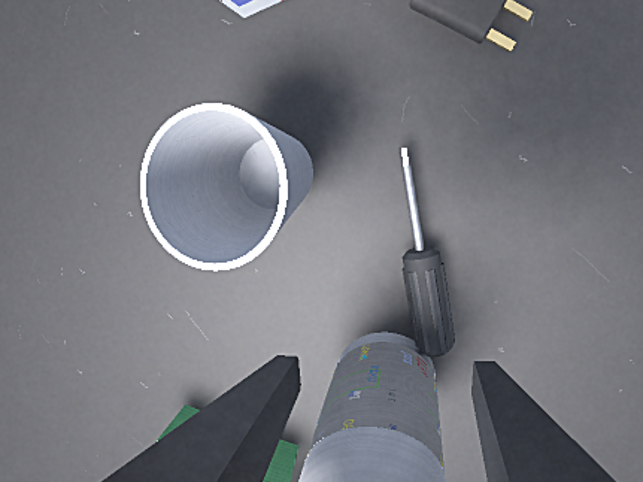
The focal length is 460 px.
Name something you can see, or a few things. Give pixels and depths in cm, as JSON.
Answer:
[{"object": "cup", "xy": [221, 185], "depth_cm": 25.5}, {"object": "bottle", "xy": [375, 472], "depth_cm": 16.0}, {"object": "plug", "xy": [466, 2], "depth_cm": 21.7}, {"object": "screwdriver", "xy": [425, 281], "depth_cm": 24.7}]

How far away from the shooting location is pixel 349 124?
261 millimetres

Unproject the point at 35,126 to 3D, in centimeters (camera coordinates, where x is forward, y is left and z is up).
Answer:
(30.7, 23.1, 8.8)

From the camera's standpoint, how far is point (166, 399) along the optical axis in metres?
0.330

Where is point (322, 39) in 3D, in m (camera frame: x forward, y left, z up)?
(0.253, 0.003, 0.119)

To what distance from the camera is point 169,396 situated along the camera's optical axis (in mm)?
329

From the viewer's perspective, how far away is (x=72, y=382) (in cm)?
35.0

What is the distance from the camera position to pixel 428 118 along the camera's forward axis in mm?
251

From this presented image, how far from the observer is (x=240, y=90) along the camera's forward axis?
0.269 m

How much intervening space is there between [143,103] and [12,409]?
34.5 cm

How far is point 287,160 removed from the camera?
187mm

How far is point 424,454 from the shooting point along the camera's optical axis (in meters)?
0.174
